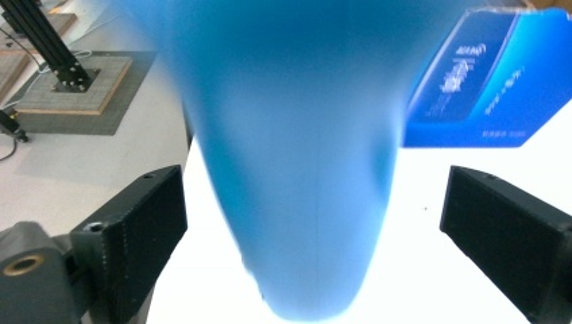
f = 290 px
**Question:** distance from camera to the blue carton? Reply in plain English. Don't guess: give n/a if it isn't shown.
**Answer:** Close to 26.0 cm.

